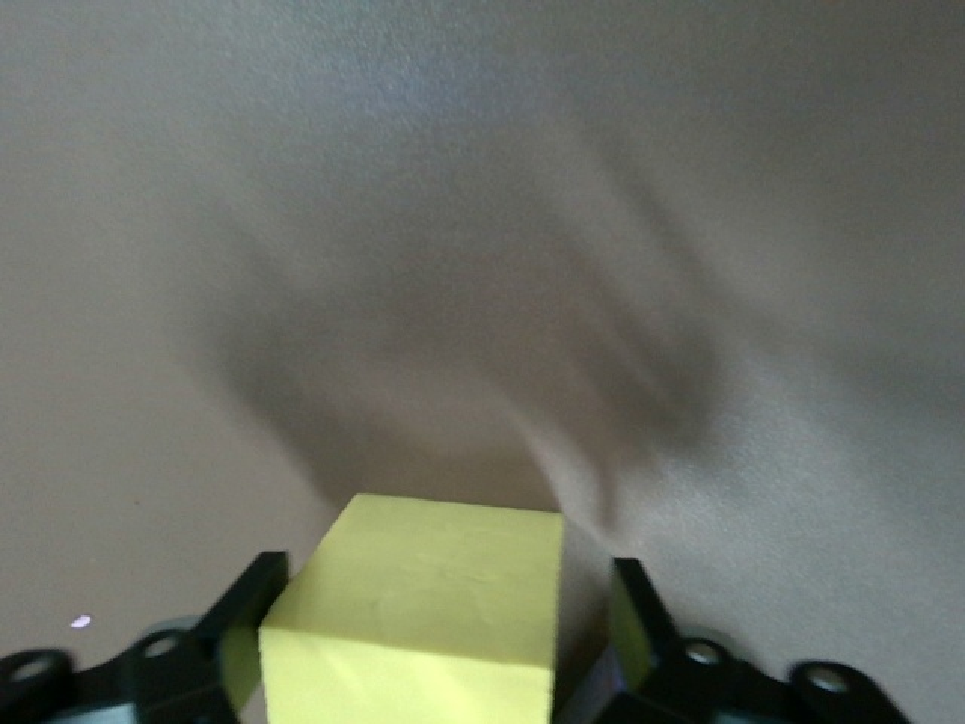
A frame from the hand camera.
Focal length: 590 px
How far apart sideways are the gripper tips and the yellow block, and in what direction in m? left by 0.005 metres
